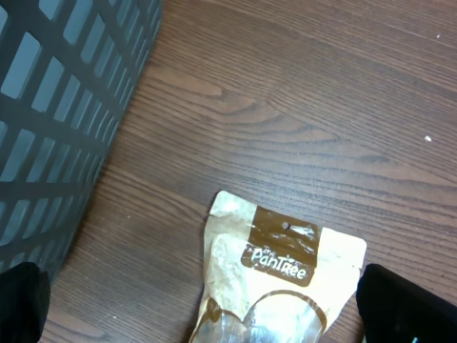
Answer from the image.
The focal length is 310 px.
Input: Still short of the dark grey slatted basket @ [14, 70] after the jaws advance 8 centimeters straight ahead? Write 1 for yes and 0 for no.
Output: 0
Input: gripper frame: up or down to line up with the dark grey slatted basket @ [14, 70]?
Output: You'd move up.
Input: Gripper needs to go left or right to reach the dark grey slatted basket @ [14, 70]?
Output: Left, no doubt.
